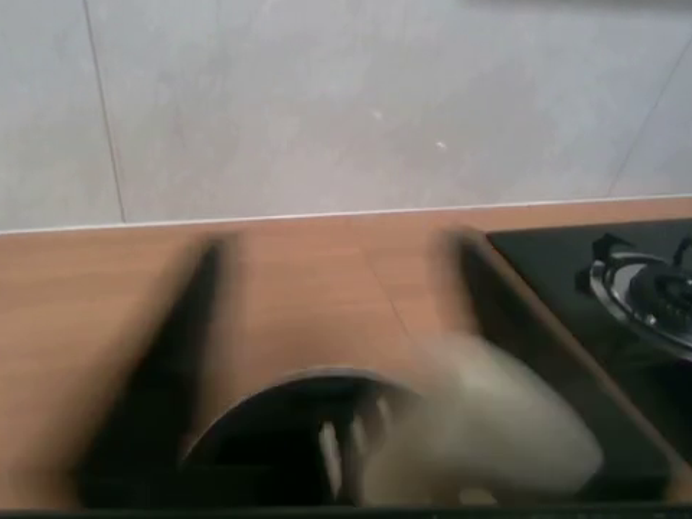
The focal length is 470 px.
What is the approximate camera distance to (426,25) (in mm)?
558

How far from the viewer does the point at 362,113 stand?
61.1 cm

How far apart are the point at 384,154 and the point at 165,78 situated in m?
0.301

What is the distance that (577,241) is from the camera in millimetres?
626

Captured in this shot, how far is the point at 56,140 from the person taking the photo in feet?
1.731

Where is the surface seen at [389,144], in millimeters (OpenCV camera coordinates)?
(58, -157, 651)

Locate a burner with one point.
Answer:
(681, 289)

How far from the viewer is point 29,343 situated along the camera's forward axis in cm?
42.1

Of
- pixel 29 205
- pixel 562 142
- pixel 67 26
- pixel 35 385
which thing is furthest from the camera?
pixel 562 142

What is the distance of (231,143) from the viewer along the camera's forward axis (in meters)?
0.589

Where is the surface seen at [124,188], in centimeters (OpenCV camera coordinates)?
(-29.0, -9.4, 58.9)

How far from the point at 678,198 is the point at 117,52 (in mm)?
905

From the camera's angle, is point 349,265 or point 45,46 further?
point 349,265

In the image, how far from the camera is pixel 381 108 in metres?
0.613

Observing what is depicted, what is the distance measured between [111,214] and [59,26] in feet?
0.754

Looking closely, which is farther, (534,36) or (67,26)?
(534,36)

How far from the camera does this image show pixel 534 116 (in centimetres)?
67.5

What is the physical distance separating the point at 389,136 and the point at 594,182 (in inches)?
14.64

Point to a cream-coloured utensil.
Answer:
(479,424)
